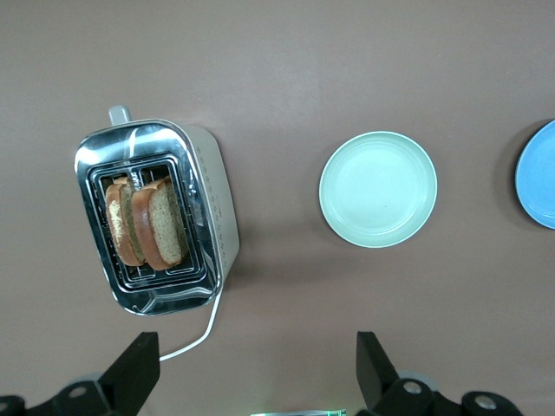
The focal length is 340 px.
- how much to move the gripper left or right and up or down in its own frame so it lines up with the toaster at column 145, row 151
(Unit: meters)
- left: 0.151 meters / up: 0.113 meters
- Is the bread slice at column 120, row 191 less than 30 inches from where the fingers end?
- yep
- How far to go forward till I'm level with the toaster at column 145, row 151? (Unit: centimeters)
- roughly 24.5 centimeters
